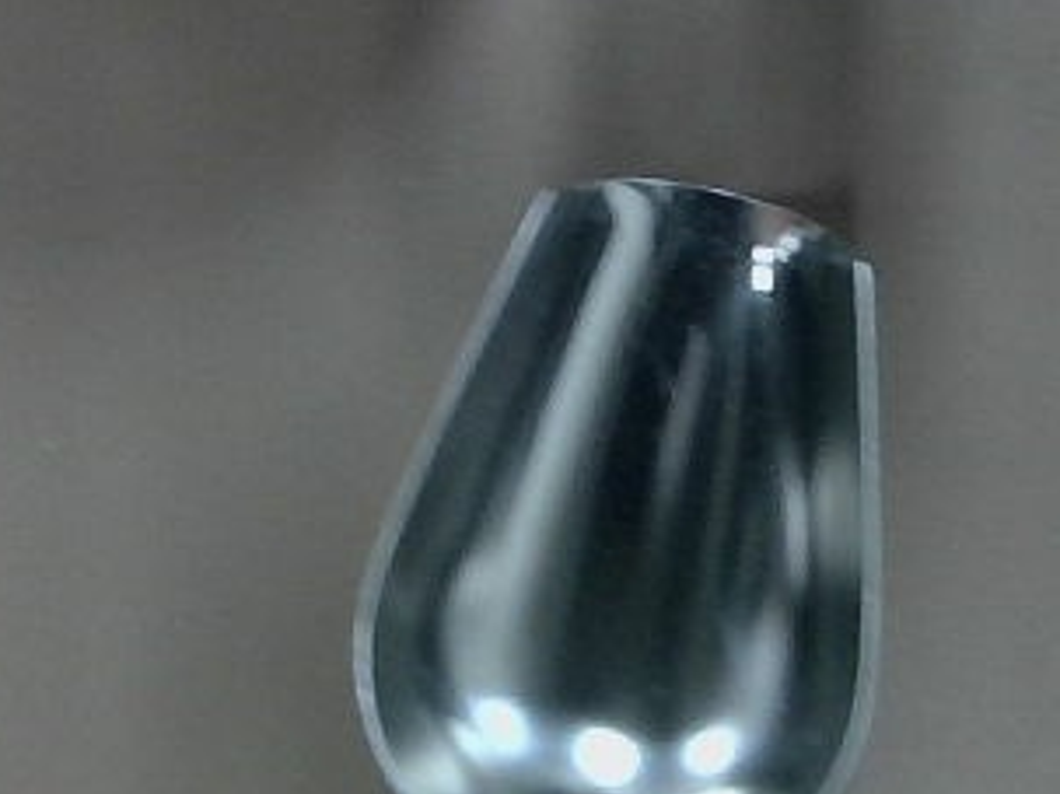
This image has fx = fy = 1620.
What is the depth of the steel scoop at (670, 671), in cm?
31.6
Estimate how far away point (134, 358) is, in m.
0.360
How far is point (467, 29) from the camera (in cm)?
36.0
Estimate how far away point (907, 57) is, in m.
0.353
